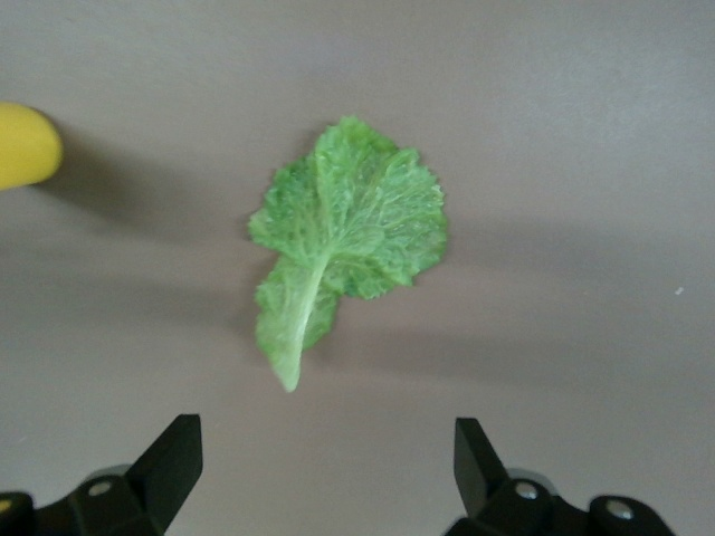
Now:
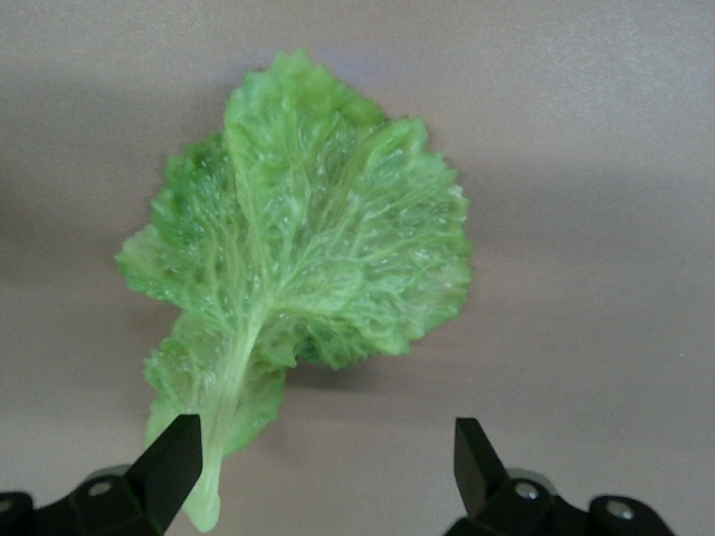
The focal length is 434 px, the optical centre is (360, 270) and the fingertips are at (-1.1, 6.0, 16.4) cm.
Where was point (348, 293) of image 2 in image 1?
[376, 243]
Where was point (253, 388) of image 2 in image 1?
[318, 306]
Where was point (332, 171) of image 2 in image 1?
[366, 177]
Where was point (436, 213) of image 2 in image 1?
[425, 201]
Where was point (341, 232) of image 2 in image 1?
[372, 210]
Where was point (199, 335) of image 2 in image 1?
[290, 270]
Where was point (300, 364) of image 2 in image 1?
[345, 295]
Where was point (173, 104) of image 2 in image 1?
[280, 141]
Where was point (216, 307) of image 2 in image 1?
[302, 252]
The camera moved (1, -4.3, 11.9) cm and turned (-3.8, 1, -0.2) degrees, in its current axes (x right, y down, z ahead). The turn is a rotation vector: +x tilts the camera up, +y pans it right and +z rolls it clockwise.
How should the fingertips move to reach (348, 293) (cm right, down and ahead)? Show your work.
Match in image 1: (376, 243)
Lens distortion: small
Without the rotation = (376, 243) rotated by (3.8, -1, 0.2) degrees = (369, 214)
Disparity in y = 214 - 293 = -79 px
Pixels from centre = 214 - 270 = -56 px
Depth = (focal length × move down - pixels from centre × move ahead) / disparity = (434 × (-4.3) - (-56) × 11.9) / (-79) = (-1866.2 - (-666.4)) / (-79) = -1199.8 / (-79) = 15.2 cm
Right of the camera = (x - centre x) × depth / focal length = (348 - 360) × 15.2 / 434 = -0.4 cm
Down from the camera = (y - centre y) × depth / focal length = (293 - 270) × 15.2 / 434 = 0.8 cm
Offset = (right, down, depth) - fingertips = (-0.4, 0.8, 15.2) - (-1.1, 6.0, 16.4) = (0.7, -5.2, -1.2) cm
Between the fingers? no
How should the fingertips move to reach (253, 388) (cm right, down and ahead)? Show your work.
Match in image 1: (318, 306)
Lens distortion: small
Without the rotation = (318, 306) rotated by (3.8, -1, 0.2) degrees = (310, 277)
Disparity in y = 277 - 388 = -111 px
Pixels from centre = 277 - 270 = 7 px
Depth = (focal length × move down - pixels from centre × move ahead) / disparity = (434 × (-4.3) - 7 × 11.9) / (-111) = (-1866.2 - 83.3) / (-111) = -1949.5 / (-111) = 17.6 cm
Right of the camera = (x - centre x) × depth / focal length = (253 - 360) × 17.6 / 434 = -4.3 cm
Down from the camera = (y - centre y) × depth / focal length = (388 - 270) × 17.6 / 434 = 4.8 cm
Offset = (right, down, depth) - fingertips = (-4.3, 4.8, 17.6) - (-1.1, 6.0, 16.4) = (-3.2, -1.2, 1.2) cm
Between the fingers? maybe
